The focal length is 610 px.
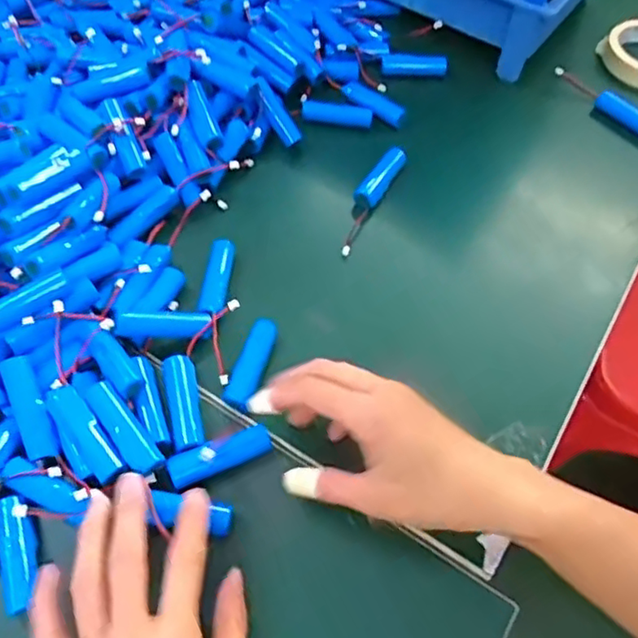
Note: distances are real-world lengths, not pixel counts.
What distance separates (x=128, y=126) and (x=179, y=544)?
1.078ft

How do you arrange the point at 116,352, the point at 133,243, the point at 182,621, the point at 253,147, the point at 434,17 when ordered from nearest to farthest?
the point at 182,621, the point at 116,352, the point at 133,243, the point at 253,147, the point at 434,17

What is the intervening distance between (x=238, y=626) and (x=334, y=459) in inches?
4.73

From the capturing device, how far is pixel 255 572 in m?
0.38

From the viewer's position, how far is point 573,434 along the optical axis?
2.896 feet

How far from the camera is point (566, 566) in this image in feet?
1.17

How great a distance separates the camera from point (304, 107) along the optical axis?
1.930ft

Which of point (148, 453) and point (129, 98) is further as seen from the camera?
point (129, 98)

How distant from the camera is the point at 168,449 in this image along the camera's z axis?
39.7cm

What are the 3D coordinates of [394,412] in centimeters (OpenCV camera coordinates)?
(4.3, 5.3, 34.6)

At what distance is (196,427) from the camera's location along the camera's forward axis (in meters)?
0.41

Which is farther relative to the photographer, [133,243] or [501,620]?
[133,243]

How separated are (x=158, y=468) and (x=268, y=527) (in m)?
0.08

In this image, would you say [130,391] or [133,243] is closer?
[130,391]

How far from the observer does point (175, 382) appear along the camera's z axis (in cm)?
42.1

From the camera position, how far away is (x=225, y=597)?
349 mm

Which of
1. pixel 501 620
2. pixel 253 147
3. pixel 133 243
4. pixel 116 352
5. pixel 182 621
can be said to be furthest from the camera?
pixel 253 147

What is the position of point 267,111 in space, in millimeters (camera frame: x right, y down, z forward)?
(-46, -186, 550)

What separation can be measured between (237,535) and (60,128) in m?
0.35

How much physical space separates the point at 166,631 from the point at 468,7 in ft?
1.96

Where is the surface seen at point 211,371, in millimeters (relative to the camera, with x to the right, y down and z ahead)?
(-77, 38, 438)

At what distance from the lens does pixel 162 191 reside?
1.644 ft

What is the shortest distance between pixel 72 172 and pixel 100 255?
75mm
